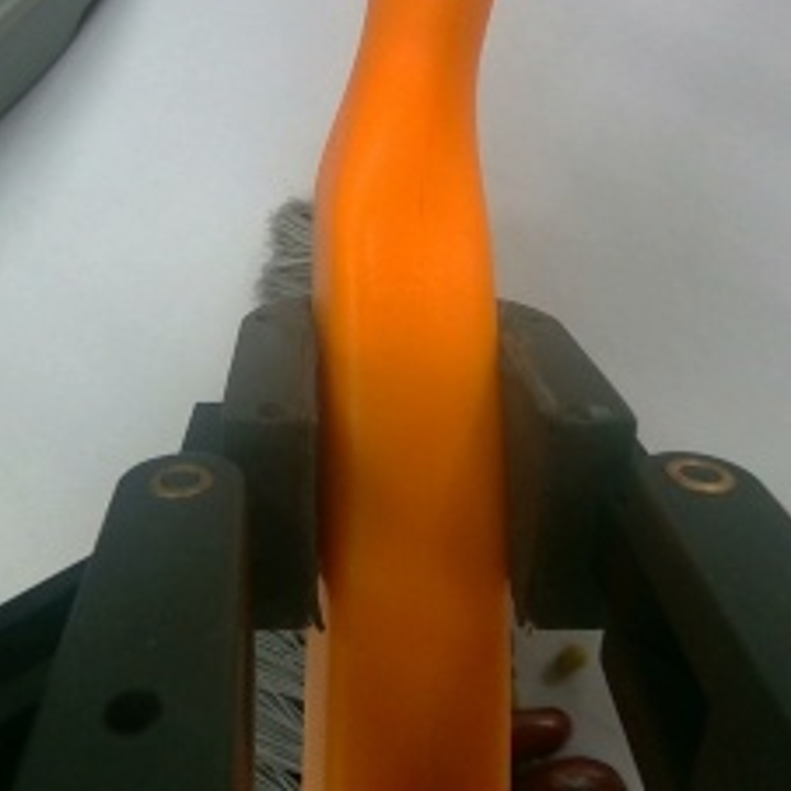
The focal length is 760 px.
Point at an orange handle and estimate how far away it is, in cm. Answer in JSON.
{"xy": [407, 666], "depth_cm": 8.2}
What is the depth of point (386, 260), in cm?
7.9
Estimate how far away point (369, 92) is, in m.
0.081
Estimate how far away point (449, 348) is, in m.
0.081
